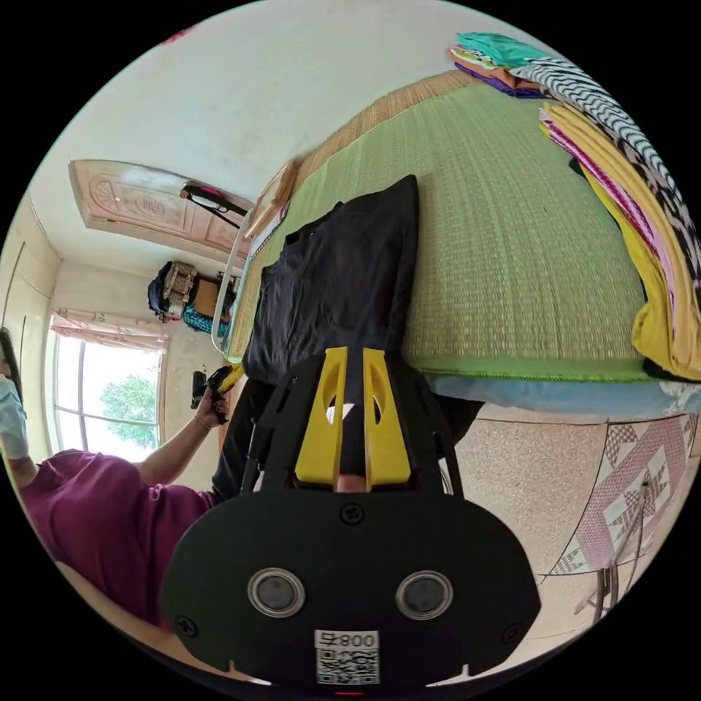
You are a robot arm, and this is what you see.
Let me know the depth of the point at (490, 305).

7.2 in.

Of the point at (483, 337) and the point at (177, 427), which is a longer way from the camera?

The point at (177, 427).

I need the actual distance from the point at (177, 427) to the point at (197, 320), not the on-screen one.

59.5 in.

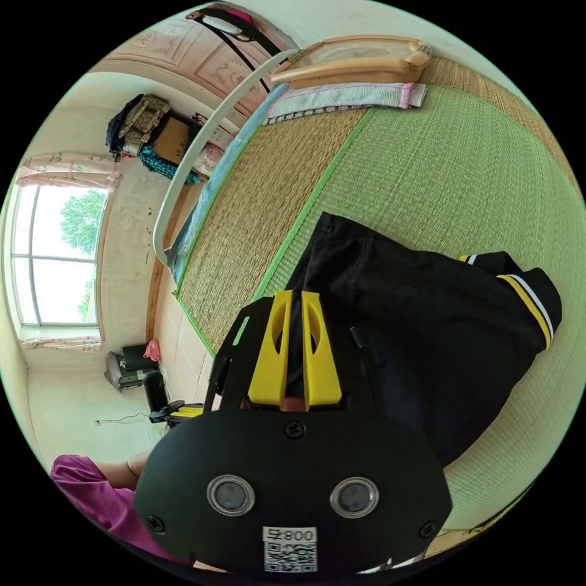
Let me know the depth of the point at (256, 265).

11.3 in.

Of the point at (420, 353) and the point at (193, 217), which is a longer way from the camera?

The point at (193, 217).

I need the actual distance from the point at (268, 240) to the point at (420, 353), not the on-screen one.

10.4 in.

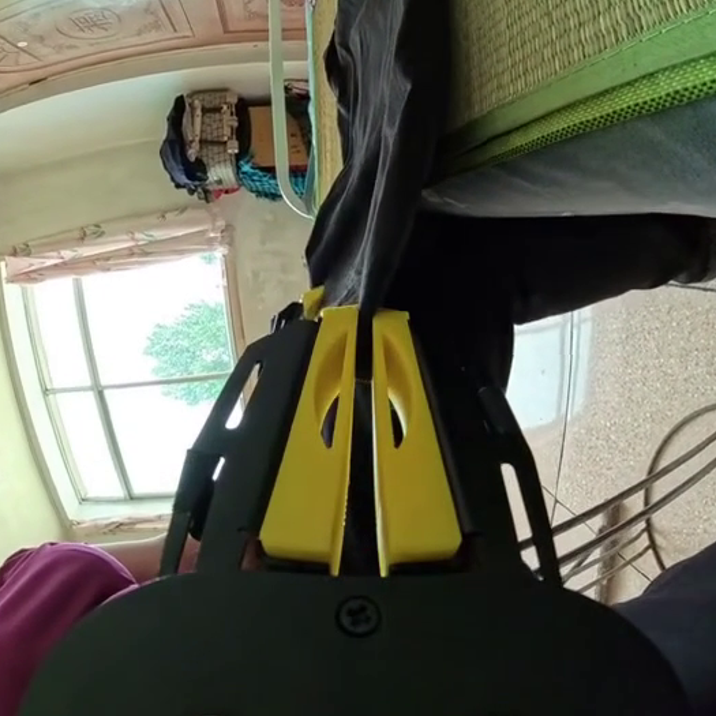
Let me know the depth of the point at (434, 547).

2.5 in.

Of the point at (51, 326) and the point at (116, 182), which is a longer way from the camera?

The point at (51, 326).

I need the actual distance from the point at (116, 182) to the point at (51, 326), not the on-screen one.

62.3 in.

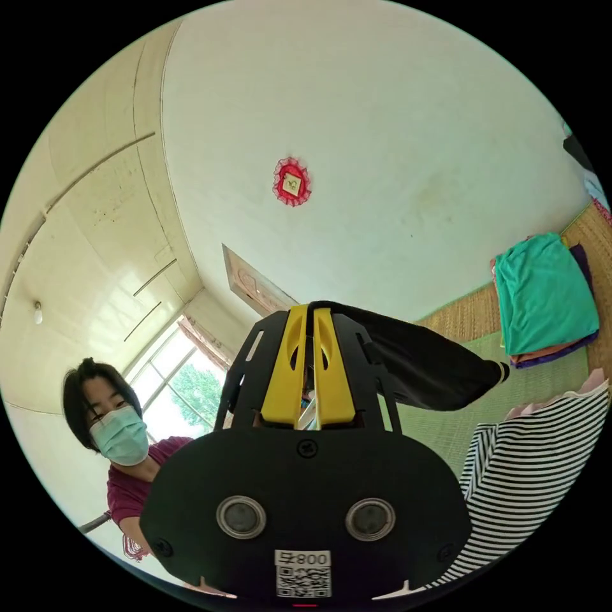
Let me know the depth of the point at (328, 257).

45.1 in.

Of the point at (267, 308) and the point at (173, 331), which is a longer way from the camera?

The point at (173, 331).

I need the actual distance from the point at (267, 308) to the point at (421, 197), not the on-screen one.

91.0 in.

